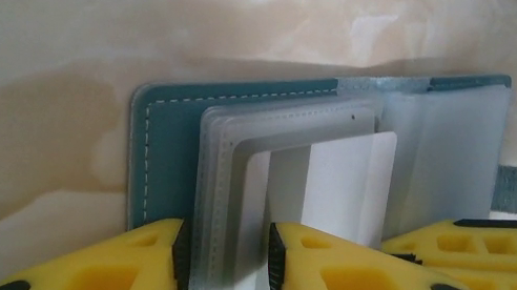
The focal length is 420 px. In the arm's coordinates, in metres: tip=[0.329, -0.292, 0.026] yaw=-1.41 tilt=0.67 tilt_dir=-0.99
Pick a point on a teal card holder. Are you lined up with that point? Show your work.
Teal card holder: pixel (166, 139)
Where the gripper would land if lowered straight down: (231, 240)
Gap right in the image ≈ -0.011 m
Gap up in the image ≈ 0.024 m
Image right, in the arm's axes = (cos(yaw), sin(yaw)) = (cos(-1.41), sin(-1.41)) = (0.160, -0.987)
Image up, in the arm's axes = (-sin(yaw), cos(yaw)) = (0.987, 0.160)
Move = gap right · image right + gap up · image up = -0.011 · (0.160, -0.987) + 0.024 · (0.987, 0.160) = (0.022, 0.015) m
Goal = tip + move = (0.329, -0.292) + (0.022, 0.015) = (0.351, -0.277) m
Length of the move = √(0.022² + 0.015²) = 0.027 m
Lined up (within 0.02 m)? 0.027 ≥ 0.02, so no
